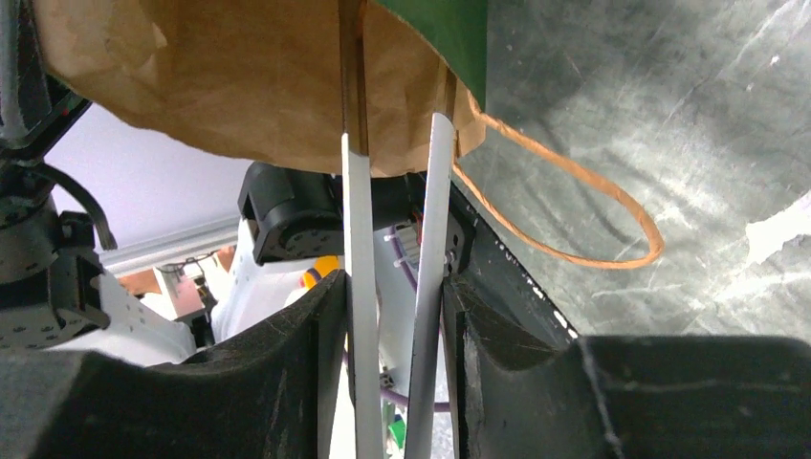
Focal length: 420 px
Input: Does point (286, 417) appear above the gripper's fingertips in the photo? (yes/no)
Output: No.
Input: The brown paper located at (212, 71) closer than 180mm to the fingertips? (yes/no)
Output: Yes.
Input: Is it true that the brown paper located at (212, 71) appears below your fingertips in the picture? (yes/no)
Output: No.
